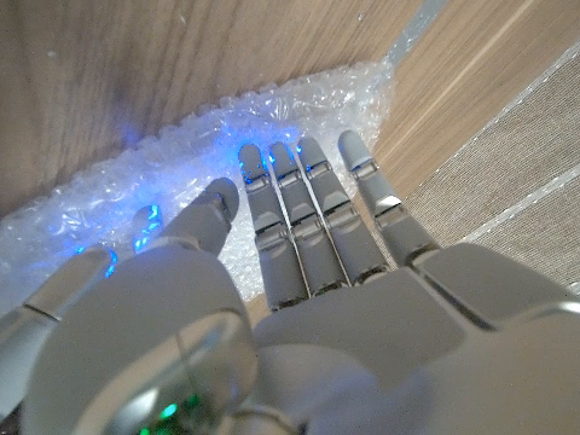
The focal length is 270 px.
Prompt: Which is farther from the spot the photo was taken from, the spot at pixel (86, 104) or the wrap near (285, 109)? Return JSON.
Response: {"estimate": "wrap near (285, 109)"}

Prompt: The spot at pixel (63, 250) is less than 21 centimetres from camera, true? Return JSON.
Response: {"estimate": true}

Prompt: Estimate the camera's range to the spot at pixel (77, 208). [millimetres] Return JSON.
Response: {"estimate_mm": 135}

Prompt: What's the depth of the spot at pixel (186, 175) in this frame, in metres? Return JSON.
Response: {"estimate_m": 0.144}

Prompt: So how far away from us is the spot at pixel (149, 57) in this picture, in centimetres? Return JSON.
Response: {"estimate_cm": 10.7}

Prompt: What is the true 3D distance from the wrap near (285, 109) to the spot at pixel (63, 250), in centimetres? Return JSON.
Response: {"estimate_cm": 13.2}

